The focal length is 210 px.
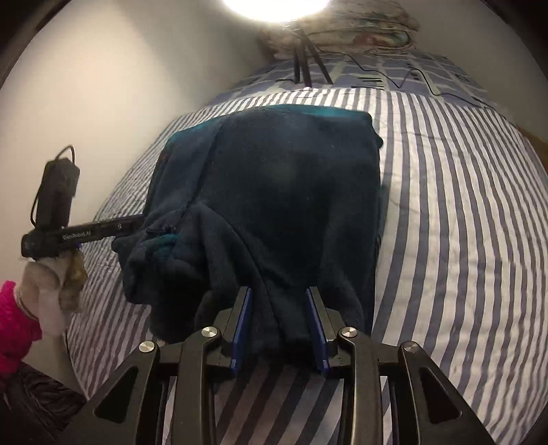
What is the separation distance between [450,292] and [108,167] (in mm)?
772

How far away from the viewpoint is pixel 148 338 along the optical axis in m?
0.183

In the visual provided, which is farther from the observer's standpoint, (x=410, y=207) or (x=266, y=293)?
(x=410, y=207)

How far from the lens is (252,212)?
15.2cm

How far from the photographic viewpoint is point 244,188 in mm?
158

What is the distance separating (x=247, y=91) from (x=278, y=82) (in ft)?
0.335

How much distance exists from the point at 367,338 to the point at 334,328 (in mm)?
15

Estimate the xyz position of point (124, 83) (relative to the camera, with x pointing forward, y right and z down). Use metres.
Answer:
(0.405, -0.448, -0.462)

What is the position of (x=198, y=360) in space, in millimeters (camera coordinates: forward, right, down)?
(60, -25, 43)

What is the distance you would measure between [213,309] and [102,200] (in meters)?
0.536

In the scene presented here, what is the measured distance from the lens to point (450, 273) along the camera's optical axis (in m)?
0.133

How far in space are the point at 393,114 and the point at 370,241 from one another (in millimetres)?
291

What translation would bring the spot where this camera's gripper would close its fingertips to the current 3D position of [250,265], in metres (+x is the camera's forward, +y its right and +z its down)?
(0.006, -0.015, -0.016)

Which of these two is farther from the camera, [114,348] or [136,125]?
[136,125]

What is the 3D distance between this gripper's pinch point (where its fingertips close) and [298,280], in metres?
0.020

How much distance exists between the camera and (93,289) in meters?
0.251

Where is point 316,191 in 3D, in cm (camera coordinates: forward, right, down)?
(14.5, 3.2, -3.0)

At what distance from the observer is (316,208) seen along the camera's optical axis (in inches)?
5.66

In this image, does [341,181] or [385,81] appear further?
[385,81]

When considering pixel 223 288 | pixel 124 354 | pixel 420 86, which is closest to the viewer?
pixel 223 288

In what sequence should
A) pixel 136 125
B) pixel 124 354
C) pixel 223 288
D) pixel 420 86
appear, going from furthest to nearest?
pixel 136 125, pixel 420 86, pixel 124 354, pixel 223 288

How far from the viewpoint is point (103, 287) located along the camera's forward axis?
0.244 meters

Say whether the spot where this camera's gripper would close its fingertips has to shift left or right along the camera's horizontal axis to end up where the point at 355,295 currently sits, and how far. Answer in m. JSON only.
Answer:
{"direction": "right", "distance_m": 0.054}

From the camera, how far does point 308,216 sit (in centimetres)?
14.4

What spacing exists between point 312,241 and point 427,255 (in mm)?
111

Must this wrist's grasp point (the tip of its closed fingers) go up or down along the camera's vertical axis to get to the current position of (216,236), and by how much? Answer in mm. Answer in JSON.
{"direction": "up", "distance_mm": 35}

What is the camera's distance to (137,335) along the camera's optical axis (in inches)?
7.40
